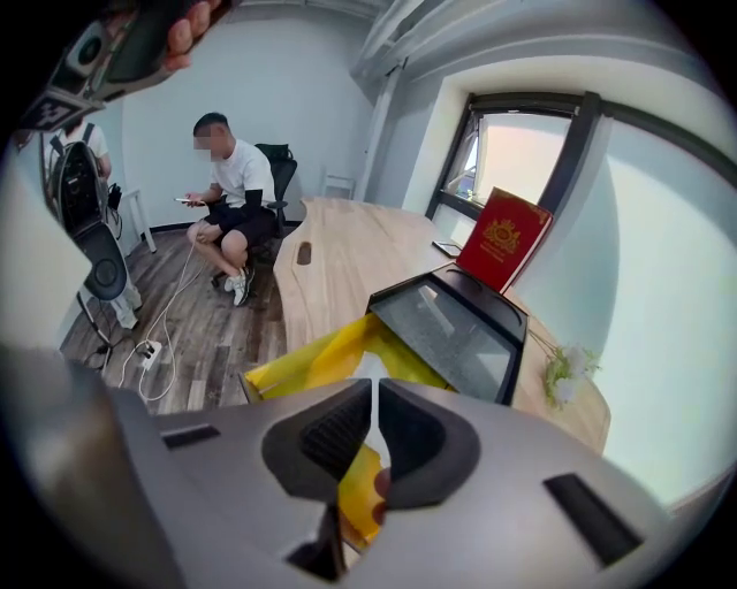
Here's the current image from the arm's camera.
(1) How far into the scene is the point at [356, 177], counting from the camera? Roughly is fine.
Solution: ~196 cm
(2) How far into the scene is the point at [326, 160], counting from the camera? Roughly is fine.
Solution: ~174 cm
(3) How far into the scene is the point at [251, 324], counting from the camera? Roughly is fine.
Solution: ~95 cm
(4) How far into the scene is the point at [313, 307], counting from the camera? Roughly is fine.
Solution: ~28 cm
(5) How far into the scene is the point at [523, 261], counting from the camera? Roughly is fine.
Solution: ~33 cm
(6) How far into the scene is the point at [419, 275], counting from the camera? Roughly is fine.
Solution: ~28 cm
